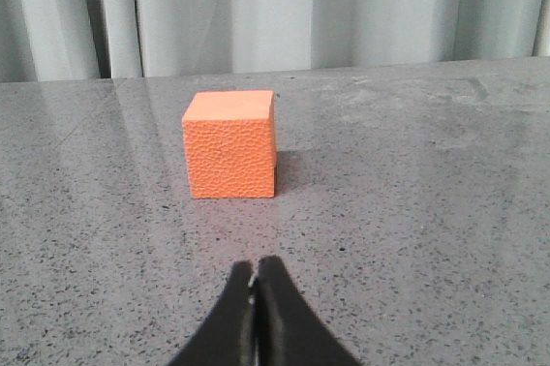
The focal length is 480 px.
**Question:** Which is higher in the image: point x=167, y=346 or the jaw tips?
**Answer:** the jaw tips

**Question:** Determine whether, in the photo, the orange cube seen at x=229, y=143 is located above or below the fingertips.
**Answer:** above

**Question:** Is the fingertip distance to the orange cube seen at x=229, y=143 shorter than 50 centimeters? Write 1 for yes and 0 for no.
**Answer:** 1

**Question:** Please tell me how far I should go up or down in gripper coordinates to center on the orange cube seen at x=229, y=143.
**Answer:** down 2.8 centimeters

